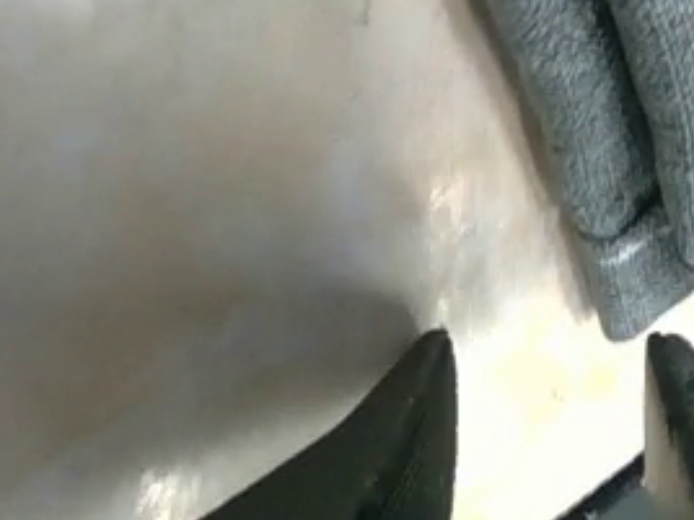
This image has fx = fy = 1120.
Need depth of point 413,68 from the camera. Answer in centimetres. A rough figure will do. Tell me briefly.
Point 413,68 has a depth from the camera of 13 cm.
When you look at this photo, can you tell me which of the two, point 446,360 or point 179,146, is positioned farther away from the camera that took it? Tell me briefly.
Seen from the camera, of point 446,360 and point 179,146 the further one is point 446,360.
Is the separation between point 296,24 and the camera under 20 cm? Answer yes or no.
yes
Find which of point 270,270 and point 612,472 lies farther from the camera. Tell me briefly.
Between point 270,270 and point 612,472, the greater distance from the camera belongs to point 612,472.
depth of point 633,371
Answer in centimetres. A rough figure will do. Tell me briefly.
The estimated depth of point 633,371 from the camera is 19 cm.
